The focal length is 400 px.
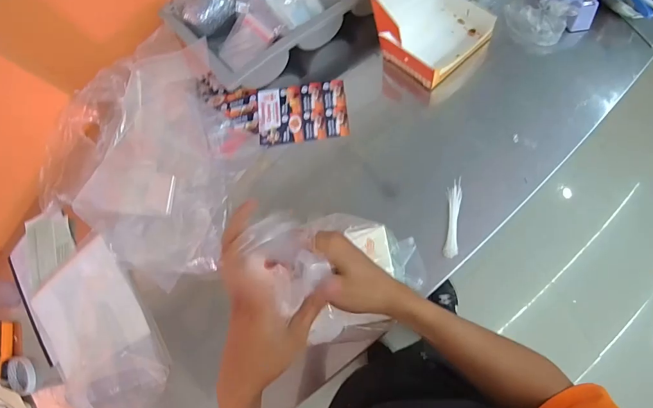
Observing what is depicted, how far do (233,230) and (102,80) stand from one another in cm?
52.1

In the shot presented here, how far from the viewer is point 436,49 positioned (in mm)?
662

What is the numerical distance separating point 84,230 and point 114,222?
9.4cm

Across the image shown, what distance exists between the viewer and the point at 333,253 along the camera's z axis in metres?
0.372

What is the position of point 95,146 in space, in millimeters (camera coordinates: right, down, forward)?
(-451, -136, 693)

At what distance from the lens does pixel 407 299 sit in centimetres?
37.0

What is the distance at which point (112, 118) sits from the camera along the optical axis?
0.695 metres

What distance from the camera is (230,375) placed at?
31.8 centimetres

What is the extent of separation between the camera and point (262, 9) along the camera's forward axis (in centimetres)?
62.2

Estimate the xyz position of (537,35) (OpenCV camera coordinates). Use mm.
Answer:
(389, -334, 620)

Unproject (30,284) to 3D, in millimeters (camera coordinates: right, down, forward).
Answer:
(-643, 141, 675)

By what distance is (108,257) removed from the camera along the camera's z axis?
24.74 inches

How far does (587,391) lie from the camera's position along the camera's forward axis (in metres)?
0.304

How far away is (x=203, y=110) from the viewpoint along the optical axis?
656 mm
